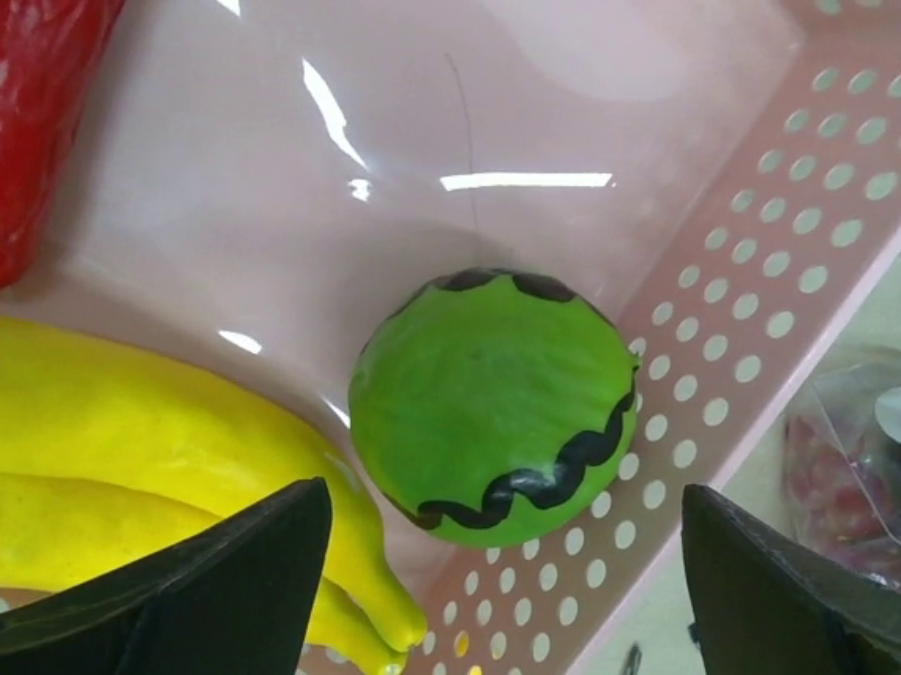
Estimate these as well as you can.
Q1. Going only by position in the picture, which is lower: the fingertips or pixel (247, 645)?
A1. pixel (247, 645)

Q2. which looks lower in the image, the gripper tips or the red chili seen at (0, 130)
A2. the gripper tips

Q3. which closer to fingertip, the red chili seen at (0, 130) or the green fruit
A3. the green fruit

